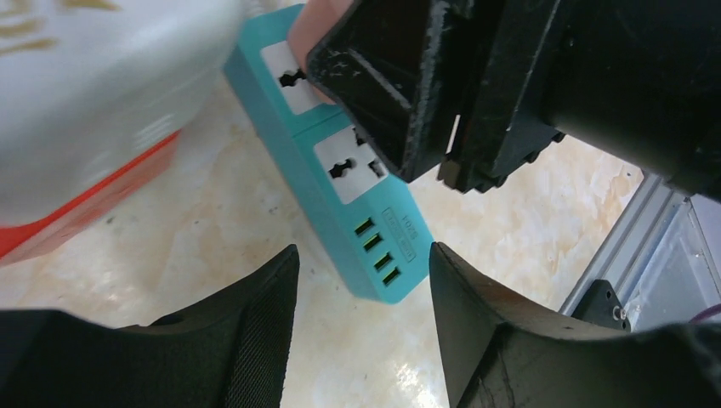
Say the depth of the spot at pixel x=384, y=217.
Options: 19.7 centimeters | 5.9 centimeters | 10.8 centimeters
-> 19.7 centimeters
please estimate depth for the spot at pixel x=87, y=308
Options: 24.1 centimeters | 15.8 centimeters
-> 15.8 centimeters
How far is the spot at pixel x=193, y=272 from where the picture was taken?
Options: 1.9 centimeters | 8.5 centimeters | 17.9 centimeters | 4.0 centimeters
-> 17.9 centimeters
Depth to the spot at pixel x=580, y=255, please.
Options: 8.5 centimeters | 34.0 centimeters | 17.0 centimeters | 67.8 centimeters
-> 34.0 centimeters
What's the distance to the spot at pixel x=232, y=243 from the camera position?
Options: 18.9 centimeters | 80.9 centimeters | 39.1 centimeters
-> 18.9 centimeters
Please tell me the depth of the spot at pixel x=450, y=154 as seen from the camera.
Options: 6.1 centimeters | 10.5 centimeters
-> 10.5 centimeters
